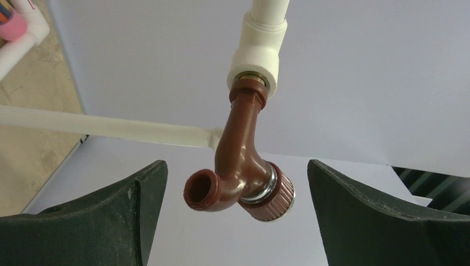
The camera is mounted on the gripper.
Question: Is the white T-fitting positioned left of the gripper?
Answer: no

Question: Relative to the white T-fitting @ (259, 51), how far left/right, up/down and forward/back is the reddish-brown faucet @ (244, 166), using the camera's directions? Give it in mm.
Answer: 12 left / 79 down / 36 back

